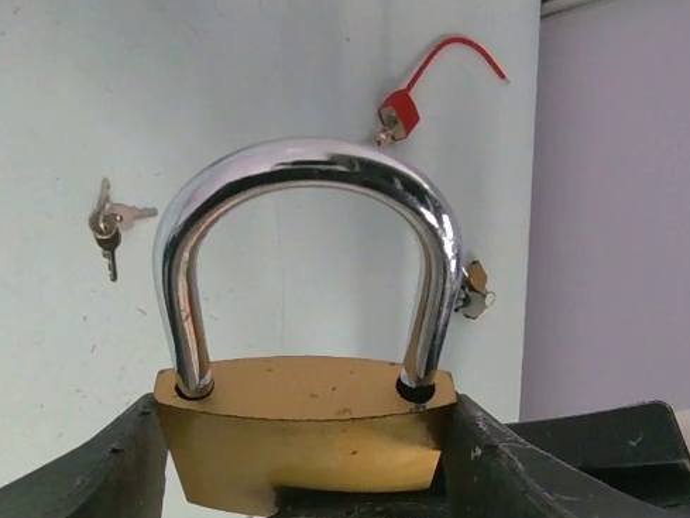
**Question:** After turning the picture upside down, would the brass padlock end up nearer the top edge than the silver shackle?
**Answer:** Yes.

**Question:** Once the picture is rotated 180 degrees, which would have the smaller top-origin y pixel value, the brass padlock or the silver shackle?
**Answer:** The brass padlock.

